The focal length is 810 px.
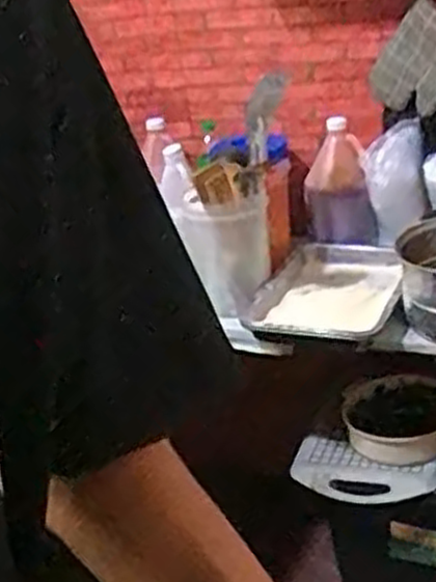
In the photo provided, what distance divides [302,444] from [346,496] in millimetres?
133

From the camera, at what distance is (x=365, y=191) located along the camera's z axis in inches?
63.86

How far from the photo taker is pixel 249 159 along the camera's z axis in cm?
147.7

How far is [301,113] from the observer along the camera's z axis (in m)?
1.68

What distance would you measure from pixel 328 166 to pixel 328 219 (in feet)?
0.35

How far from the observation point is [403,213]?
1597mm

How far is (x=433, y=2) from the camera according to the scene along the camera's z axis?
149.6cm

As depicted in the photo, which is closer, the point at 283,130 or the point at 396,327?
the point at 396,327

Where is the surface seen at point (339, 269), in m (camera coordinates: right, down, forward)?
(0.248, -0.044, 1.645)

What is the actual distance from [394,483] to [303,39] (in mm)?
891

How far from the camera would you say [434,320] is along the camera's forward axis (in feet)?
4.45

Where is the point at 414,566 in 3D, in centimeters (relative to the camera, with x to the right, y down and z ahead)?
(39.2, 55.1, 156.3)

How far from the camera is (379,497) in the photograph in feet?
4.94

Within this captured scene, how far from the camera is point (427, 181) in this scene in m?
1.58

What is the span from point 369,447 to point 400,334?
30.5cm

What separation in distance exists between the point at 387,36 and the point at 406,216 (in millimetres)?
339

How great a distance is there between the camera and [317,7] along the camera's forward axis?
1615mm

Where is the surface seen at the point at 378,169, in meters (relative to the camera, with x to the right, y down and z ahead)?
(0.318, -0.239, 1.607)

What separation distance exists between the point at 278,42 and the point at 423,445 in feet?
2.81

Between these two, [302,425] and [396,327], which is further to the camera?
[302,425]
